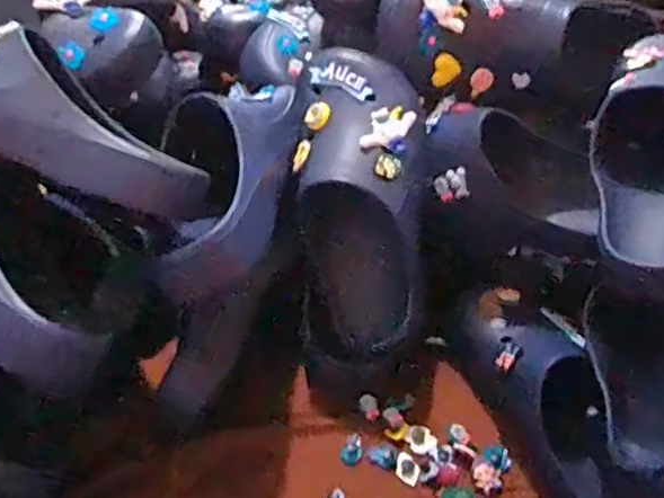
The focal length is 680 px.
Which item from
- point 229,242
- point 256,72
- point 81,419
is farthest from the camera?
point 256,72

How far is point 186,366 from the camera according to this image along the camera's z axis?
0.60 meters

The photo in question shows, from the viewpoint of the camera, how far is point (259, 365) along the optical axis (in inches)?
24.77

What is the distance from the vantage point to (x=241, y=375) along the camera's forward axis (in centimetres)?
62.3

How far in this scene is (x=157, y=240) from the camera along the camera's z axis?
1.956ft

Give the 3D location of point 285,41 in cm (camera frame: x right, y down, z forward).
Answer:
(-5.2, -23.5, 76.4)

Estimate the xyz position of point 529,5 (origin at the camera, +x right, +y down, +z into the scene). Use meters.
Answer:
(0.180, -0.222, 0.609)

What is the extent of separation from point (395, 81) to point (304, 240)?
0.17m

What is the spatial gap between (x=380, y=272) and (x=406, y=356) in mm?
87

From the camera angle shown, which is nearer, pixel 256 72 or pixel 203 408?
pixel 203 408

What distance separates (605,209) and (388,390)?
0.26m

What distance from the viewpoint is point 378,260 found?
25.70 inches

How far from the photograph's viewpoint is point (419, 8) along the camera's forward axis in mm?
612

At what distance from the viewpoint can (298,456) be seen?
1.927 feet

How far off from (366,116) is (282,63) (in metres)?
0.21

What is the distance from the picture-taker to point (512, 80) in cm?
64.9

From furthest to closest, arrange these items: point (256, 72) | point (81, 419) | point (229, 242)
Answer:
point (256, 72) → point (229, 242) → point (81, 419)

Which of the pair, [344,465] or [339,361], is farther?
[339,361]

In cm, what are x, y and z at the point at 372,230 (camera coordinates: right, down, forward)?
(3.9, -1.8, 65.0)

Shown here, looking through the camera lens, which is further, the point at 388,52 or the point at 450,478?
the point at 388,52

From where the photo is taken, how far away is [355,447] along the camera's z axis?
593 mm

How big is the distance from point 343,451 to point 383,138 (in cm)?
27.6

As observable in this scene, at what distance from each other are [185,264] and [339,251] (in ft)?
0.48
